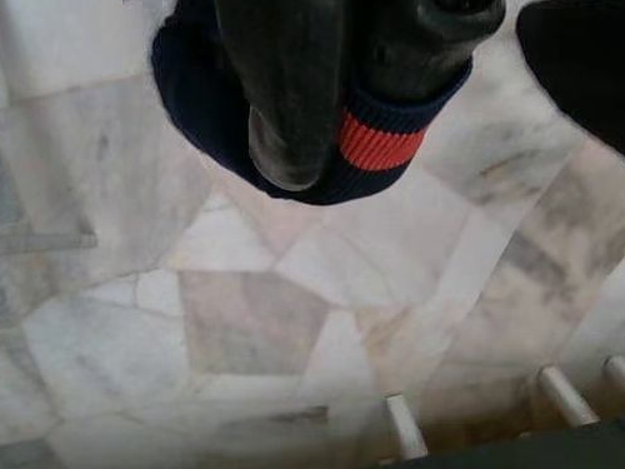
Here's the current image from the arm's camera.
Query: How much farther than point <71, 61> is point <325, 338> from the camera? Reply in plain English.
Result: The range offset of point <325, 338> beyond point <71, 61> is 34.2 cm.
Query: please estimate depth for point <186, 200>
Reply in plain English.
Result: The estimated depth of point <186, 200> from the camera is 75.0 cm.
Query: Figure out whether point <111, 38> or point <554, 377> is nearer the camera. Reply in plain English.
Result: When point <554, 377> and point <111, 38> are compared by distance to the camera, the closer is point <111, 38>.
